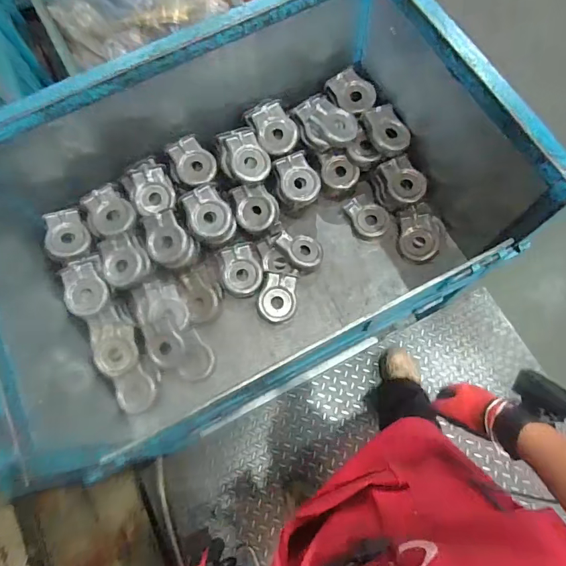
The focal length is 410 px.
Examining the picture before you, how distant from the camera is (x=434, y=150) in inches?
37.85

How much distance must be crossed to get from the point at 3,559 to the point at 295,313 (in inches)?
26.65

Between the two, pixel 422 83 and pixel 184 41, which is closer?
pixel 184 41

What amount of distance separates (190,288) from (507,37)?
2319mm

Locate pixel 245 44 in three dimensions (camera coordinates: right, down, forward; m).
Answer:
(-0.083, -0.529, 0.906)

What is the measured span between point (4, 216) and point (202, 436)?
768 millimetres

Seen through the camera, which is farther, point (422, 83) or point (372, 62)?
point (372, 62)

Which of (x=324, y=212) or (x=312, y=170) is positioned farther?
(x=324, y=212)

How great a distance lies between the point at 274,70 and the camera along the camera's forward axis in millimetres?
959

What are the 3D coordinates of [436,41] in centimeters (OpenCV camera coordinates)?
(28.8, -45.4, 76.7)

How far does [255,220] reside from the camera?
3.254 feet

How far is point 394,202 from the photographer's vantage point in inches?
41.25

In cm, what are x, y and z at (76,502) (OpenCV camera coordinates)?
(-41.5, 44.0, 81.8)

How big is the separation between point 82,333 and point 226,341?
1.049 feet

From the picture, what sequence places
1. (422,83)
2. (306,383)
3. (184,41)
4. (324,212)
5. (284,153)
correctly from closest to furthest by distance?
(184,41) < (422,83) < (284,153) < (324,212) < (306,383)

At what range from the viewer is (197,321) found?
3.212ft

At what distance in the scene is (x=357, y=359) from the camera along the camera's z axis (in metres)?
1.292

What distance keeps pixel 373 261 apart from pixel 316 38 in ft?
1.765

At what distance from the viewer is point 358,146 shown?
100.4cm

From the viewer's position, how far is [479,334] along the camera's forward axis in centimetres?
128.3

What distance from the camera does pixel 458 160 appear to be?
0.904m

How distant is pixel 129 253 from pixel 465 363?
3.354 feet

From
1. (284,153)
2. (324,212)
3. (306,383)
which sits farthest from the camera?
(306,383)
